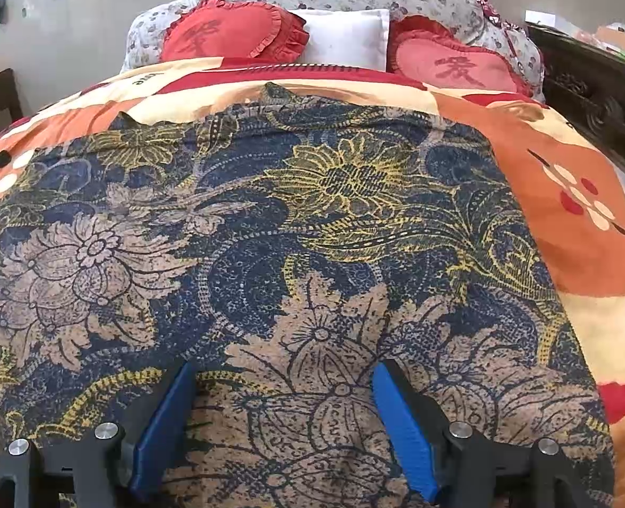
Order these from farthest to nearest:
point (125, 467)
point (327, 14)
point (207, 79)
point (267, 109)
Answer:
point (327, 14), point (207, 79), point (267, 109), point (125, 467)

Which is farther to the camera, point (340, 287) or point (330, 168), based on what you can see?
point (330, 168)

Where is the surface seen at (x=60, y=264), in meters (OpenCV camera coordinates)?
(-0.149, 0.003, 0.151)

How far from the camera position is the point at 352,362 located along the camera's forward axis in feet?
0.380

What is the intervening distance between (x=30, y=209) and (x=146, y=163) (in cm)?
11.1

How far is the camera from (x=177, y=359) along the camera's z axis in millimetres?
101

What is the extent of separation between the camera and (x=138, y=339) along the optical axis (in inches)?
4.71

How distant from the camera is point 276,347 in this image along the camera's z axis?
0.392 ft

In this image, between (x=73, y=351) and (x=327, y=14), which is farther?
(x=327, y=14)

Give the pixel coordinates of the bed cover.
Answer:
(602, 255)

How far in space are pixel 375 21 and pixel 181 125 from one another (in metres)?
0.729

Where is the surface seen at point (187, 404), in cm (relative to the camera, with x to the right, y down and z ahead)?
(-4.0, 4.9, 9.3)

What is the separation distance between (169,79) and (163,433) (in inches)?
17.14

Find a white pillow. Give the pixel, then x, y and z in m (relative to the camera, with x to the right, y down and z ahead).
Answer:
[346, 38], at (0.092, -0.528, 0.667)

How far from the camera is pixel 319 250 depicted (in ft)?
0.504

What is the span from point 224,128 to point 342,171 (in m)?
0.103

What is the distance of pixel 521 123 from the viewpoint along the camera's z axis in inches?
12.72

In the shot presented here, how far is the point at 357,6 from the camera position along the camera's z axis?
2.351 ft

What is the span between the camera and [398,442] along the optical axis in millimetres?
81
